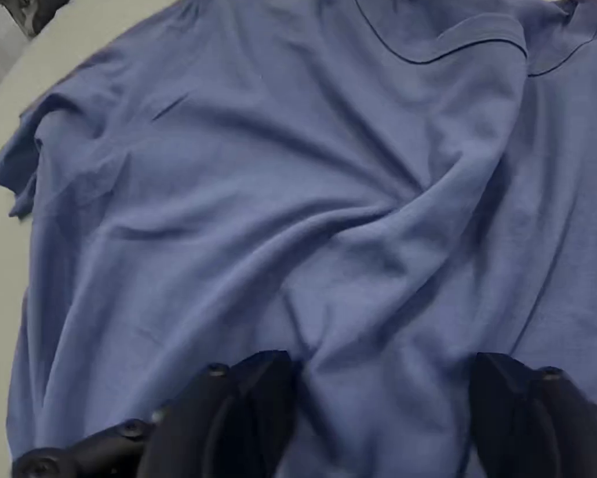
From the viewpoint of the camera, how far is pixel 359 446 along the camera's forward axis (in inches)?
4.98

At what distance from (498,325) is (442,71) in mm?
144

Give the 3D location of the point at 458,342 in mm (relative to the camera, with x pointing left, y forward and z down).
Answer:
(-67, 126, 47)

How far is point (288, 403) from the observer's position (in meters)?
0.131

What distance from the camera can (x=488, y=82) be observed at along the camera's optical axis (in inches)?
5.58

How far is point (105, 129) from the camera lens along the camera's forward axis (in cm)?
23.3

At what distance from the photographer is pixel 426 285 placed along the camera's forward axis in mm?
139

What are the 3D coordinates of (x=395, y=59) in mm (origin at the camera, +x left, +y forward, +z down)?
(-55, 177, -112)

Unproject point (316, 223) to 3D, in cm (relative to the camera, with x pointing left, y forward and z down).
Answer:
(-0.8, 15.5, -0.7)

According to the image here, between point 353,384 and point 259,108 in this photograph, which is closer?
point 353,384

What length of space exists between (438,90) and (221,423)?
0.185 metres

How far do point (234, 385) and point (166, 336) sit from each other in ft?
0.262

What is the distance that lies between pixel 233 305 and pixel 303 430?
0.066m

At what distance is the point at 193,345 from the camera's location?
0.155m

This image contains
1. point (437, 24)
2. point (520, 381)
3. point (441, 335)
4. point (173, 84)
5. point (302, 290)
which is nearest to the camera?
point (520, 381)

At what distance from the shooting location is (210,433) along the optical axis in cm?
7.7

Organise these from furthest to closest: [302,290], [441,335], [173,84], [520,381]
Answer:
[173,84] > [302,290] > [441,335] > [520,381]

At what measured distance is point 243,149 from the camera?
0.187 metres

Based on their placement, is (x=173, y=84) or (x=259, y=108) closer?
(x=259, y=108)

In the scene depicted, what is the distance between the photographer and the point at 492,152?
129 mm

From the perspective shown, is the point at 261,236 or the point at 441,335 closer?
the point at 441,335

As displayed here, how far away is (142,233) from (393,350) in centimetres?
15.2

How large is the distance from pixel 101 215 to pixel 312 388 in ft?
0.576
